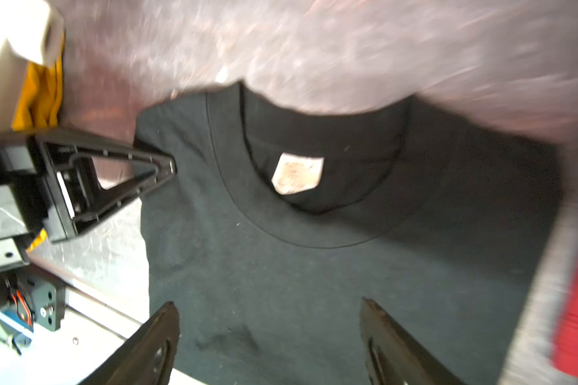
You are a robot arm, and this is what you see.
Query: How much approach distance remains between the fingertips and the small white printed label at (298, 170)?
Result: 9.6 cm.
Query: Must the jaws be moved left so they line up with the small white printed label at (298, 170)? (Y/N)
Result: N.
